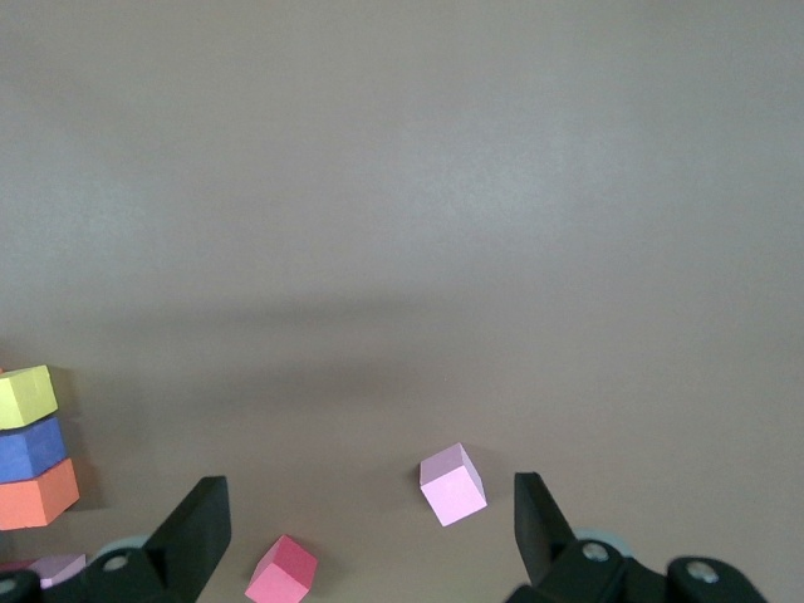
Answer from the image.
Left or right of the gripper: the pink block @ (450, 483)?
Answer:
right
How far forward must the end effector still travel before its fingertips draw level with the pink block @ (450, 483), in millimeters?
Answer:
390 millimeters
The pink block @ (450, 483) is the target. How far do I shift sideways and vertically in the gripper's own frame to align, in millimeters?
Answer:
right 68 millimeters, down 200 millimeters
